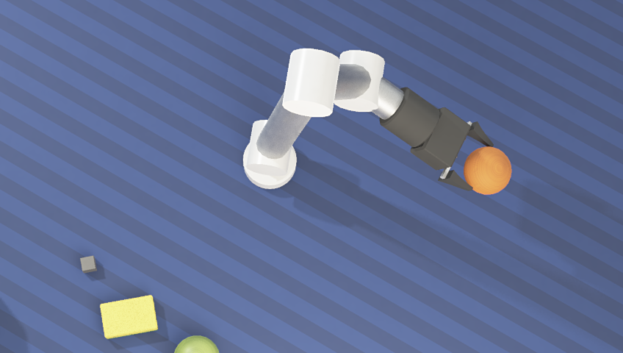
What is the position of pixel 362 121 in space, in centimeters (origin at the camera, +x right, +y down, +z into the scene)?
(9.3, -9.9, 238.5)

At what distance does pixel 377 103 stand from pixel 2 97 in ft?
2.379

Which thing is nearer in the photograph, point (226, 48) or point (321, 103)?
point (321, 103)

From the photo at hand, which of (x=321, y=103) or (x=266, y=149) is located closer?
(x=321, y=103)

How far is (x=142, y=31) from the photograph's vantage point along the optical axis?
241.2 cm

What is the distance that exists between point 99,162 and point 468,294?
69.6 centimetres

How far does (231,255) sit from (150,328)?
0.193 meters

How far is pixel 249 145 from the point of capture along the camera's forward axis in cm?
233.1

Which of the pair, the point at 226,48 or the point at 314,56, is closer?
the point at 314,56

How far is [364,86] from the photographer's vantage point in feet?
6.660

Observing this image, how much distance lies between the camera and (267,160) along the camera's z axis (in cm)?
221.6

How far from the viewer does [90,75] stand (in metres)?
2.388

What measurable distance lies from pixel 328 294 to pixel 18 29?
0.746 metres

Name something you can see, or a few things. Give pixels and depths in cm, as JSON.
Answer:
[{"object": "sponge", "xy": [128, 317], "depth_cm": 225.5}]

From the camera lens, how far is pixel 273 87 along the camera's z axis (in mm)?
2395

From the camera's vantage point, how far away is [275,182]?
2316 millimetres

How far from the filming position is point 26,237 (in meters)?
2.310

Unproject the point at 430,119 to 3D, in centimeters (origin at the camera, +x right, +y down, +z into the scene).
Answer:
(19.0, -9.1, 209.6)
